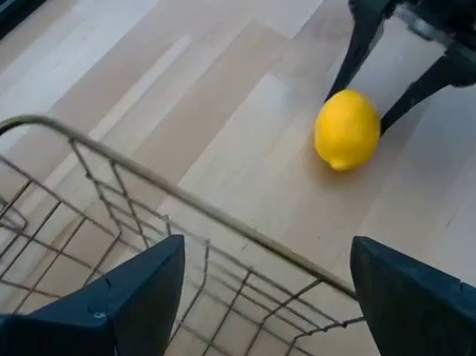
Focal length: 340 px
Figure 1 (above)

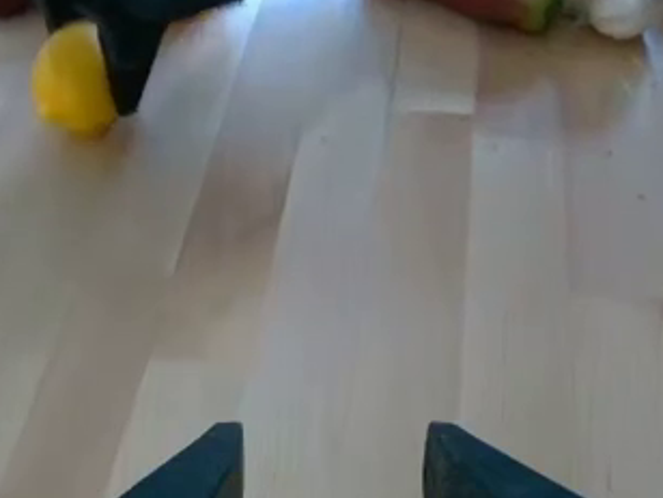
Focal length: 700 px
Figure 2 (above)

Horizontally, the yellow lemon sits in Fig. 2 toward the left.
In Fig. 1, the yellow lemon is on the right.
